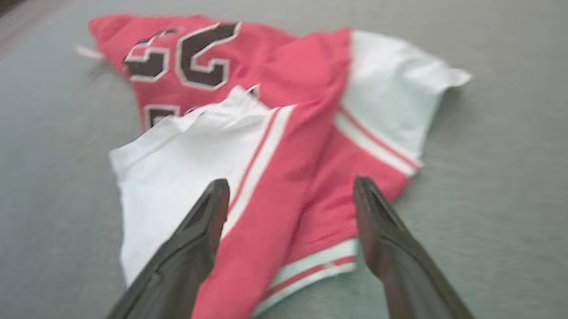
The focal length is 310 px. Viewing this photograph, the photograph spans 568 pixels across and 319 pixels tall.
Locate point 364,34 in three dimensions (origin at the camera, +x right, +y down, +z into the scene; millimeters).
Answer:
(61, -95, 232)

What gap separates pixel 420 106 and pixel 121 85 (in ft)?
0.913

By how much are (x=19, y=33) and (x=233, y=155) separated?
1802 mm

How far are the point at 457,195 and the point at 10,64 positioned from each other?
530mm

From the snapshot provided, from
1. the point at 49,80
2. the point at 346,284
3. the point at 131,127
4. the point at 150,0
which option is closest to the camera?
the point at 346,284

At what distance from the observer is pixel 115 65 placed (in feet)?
1.033

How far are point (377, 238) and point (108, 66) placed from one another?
1.168ft

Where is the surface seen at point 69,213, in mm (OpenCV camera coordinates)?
(-165, 42, 233)

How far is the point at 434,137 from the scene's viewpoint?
0.207 meters

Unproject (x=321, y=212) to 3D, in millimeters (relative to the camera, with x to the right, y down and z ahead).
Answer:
(23, 33, 186)

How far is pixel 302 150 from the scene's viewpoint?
0.193 meters

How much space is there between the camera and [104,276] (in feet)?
0.657

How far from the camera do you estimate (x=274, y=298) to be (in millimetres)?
171

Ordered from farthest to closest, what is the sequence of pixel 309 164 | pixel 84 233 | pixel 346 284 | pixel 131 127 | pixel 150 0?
pixel 150 0 > pixel 131 127 > pixel 84 233 > pixel 309 164 > pixel 346 284

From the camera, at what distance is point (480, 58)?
0.809 ft

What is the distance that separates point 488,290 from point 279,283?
11.0cm

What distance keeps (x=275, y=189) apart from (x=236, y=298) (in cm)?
6.4

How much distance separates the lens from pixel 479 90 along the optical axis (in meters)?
0.226

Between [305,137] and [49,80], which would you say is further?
[49,80]

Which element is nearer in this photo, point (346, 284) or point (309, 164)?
point (346, 284)

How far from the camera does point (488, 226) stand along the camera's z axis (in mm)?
170

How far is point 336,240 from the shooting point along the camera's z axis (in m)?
0.173

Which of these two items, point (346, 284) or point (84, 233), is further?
point (84, 233)
